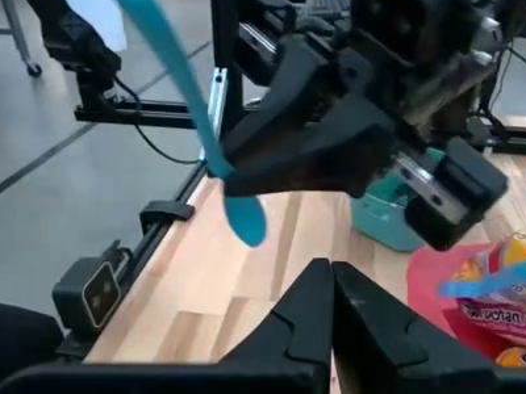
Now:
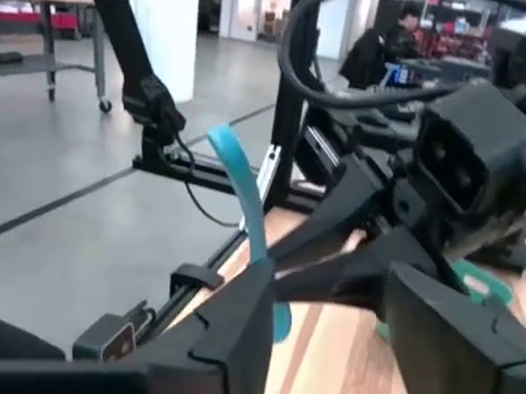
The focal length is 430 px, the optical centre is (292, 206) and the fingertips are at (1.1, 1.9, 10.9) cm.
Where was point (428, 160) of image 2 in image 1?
[365, 20]
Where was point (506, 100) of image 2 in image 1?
out of view
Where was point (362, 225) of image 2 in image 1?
[314, 110]
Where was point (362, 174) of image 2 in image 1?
[302, 50]
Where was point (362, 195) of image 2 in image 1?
[306, 70]
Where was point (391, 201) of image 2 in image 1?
[337, 72]
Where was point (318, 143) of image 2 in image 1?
[254, 38]
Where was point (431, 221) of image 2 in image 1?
[383, 84]
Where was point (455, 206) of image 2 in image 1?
[401, 61]
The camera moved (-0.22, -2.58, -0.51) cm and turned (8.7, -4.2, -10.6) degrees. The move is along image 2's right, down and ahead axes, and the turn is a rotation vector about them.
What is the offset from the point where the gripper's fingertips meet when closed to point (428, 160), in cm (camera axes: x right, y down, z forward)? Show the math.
In image 1: (365, 20)
Lens distortion: small
With the camera's turn undone = (365, 20) rotated by (-8.7, 4.2, 10.6) degrees = (420, 109)
Parallax in y = 109 − 160 = -51 px
Pixels from centre = 109 − 206 = -97 px
Depth = (focal length × move down − pixels from centre × move ahead) ÷ parallax = (430 × (-2.58) − (-97) × (-0.51)) ÷ (-51) = (-1109.4 − 49.47) ÷ (-51) = -1158.87 ÷ (-51) = 22.7 cm
Right of the camera = (x − centre x) × depth ÷ focal length = (428 − 292) × 22.7 ÷ 430 = 7.2 cm
Down from the camera = (y − centre y) × depth ÷ focal length = (160 − 206) × 22.7 ÷ 430 = -2.4 cm
From the fingertips = (right, down, depth) − fingertips = (7.2, -2.4, 22.7) − (1.1, 1.9, 10.9) = (6.1, -4.3, 11.8) cm
If I closed now, would that point be between the fingertips? no
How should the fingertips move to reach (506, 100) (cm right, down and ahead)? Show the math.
In image 1: out of view, so can't triangulate
Estimated depth ≈ 19.6 cm
Right of the camera ≈ 9.9 cm
Down from the camera ≈ -4.9 cm
From the fingertips = (right, down, depth) − fingertips = (9.9, -4.9, 19.6) − (1.1, 1.9, 10.9) = (8.8, -6.8, 8.7) cm
If I closed now, would that point be between the fingertips? no
